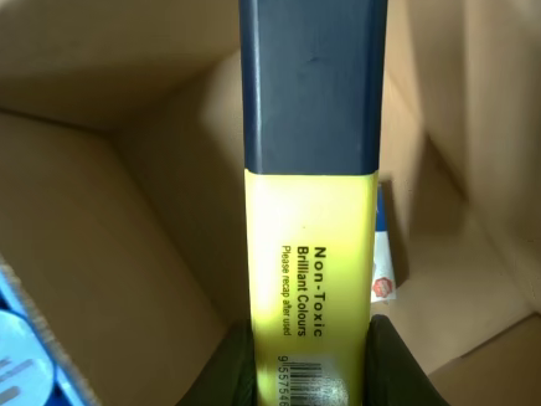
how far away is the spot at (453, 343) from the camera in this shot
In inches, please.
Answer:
I'd say 7.4 in.
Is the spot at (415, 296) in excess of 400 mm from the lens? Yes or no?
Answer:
no
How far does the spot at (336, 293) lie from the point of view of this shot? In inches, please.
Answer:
It's 2.6 in away.
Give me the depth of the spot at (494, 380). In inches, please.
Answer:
It's roughly 6.3 in from the lens.
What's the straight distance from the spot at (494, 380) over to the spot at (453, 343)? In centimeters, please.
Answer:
My estimate is 2.9 cm.
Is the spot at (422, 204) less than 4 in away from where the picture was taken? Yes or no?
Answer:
no
